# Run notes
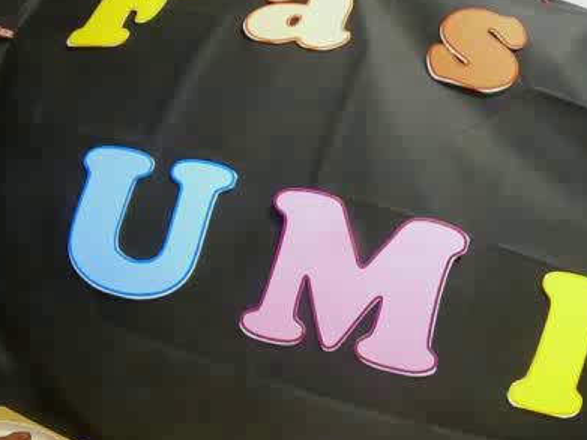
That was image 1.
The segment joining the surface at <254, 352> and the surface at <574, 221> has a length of 24.7 inches.
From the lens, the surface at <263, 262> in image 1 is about 33.2 inches away.
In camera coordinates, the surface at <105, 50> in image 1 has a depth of 40.6 inches.
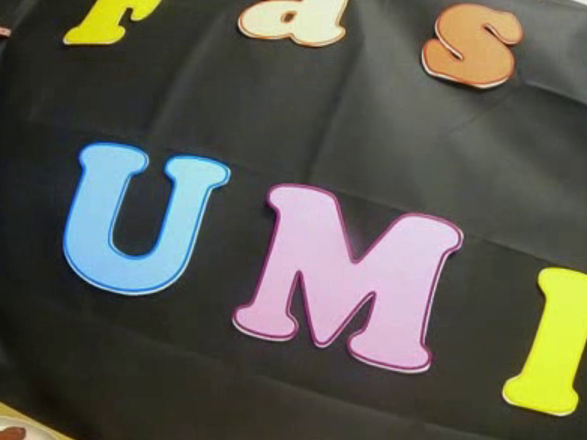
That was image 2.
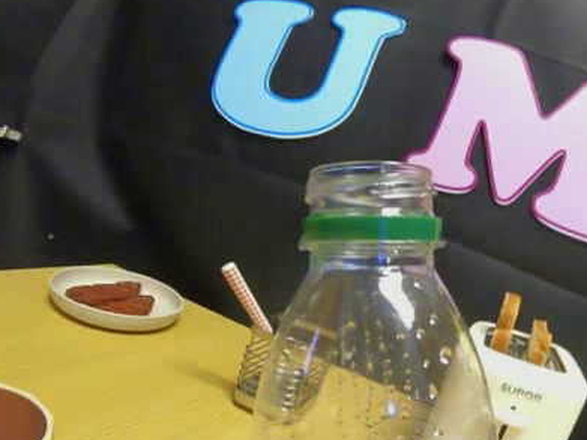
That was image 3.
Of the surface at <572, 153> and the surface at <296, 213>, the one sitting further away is the surface at <296, 213>.
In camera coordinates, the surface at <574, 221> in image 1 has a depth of 30.8 inches.
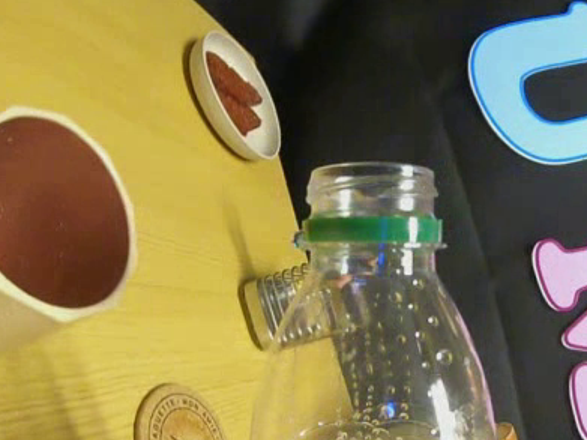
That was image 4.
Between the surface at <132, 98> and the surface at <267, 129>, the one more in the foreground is the surface at <132, 98>.
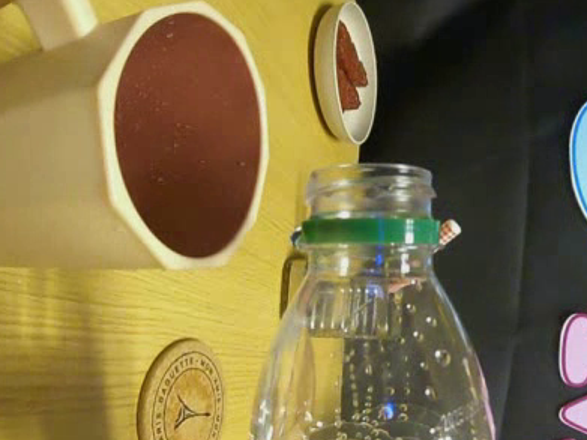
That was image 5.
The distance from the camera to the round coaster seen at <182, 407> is 10.9 inches.
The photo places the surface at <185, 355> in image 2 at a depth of 32.3 inches.
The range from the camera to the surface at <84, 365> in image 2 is 33.7 inches.
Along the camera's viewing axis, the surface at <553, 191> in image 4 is 25.6 inches out.
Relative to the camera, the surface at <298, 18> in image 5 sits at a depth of 20.6 inches.
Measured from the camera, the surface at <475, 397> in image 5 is 3.6 inches away.
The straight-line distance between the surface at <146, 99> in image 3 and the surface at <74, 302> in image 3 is 20.3 inches.
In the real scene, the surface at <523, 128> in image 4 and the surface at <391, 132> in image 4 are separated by 8.0 inches, point to point.
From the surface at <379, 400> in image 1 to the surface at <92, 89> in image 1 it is 37.1 inches.
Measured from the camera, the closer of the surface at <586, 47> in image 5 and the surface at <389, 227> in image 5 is the surface at <389, 227> in image 5.
